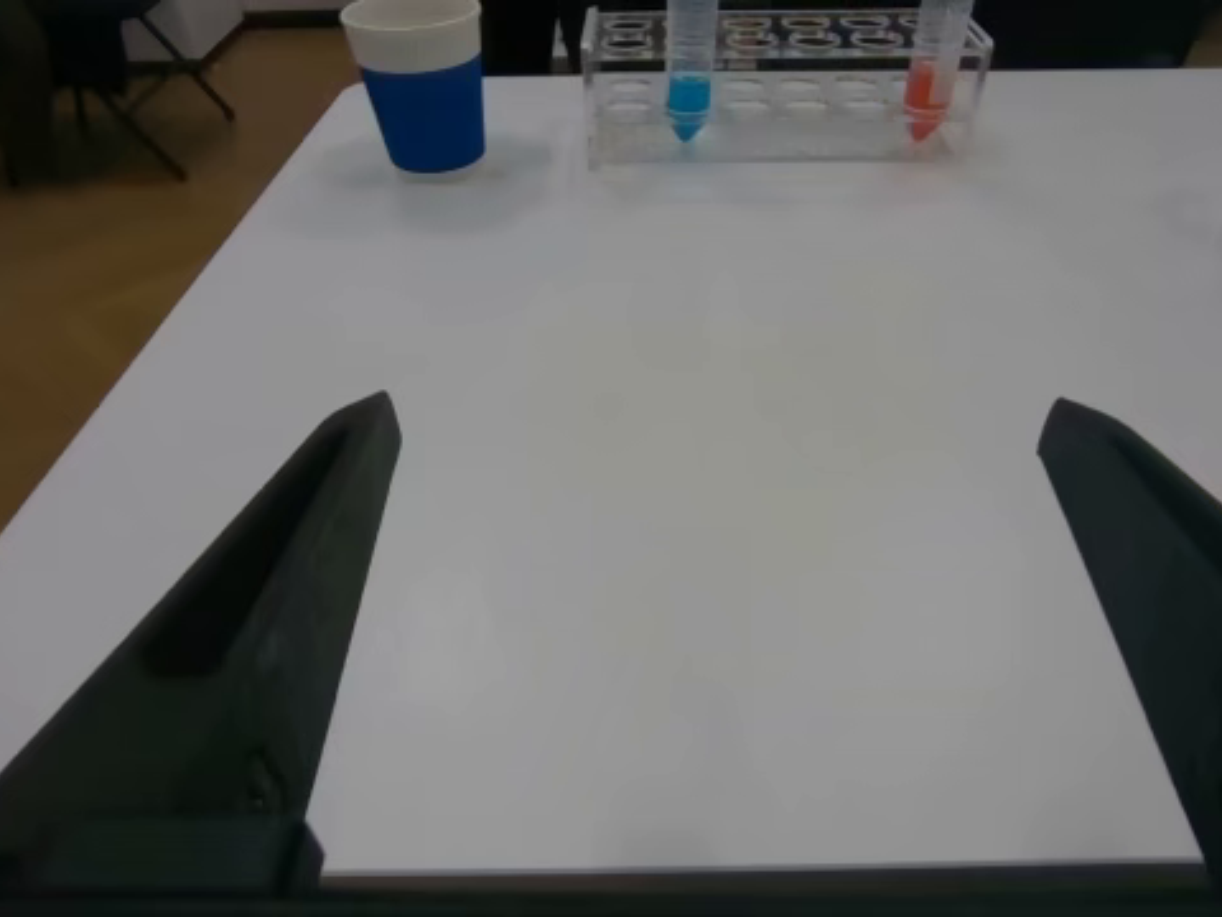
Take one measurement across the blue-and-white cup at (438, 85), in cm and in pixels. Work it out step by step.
Physical size ≈ 6.4 cm
Edges: (368, 89), (482, 84)
Size in the image = √((482 - 368)² + (89 - 84)²) = 114 px
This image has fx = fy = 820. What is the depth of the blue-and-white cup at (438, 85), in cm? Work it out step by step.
Distance from the camera = focal length · physical size / size in the image = 820 · 6.4 / 114 = 46.0 cm
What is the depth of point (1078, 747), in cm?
23.9
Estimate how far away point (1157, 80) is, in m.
0.610
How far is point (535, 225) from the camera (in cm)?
46.0
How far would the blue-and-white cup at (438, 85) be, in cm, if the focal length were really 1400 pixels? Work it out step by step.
Distance from the camera = focal length · physical size / size in the image = 1400 · 6.4 / 114 = 78.6 cm
